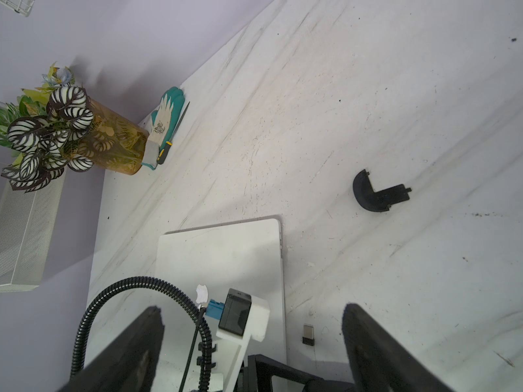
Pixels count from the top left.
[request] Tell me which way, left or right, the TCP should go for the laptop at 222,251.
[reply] left
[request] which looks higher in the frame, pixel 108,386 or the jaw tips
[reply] the jaw tips
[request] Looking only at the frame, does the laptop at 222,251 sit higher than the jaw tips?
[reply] yes
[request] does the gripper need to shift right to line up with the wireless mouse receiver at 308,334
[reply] yes
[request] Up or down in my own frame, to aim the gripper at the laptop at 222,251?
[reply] down
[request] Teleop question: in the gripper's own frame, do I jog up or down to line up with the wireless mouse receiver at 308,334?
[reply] down
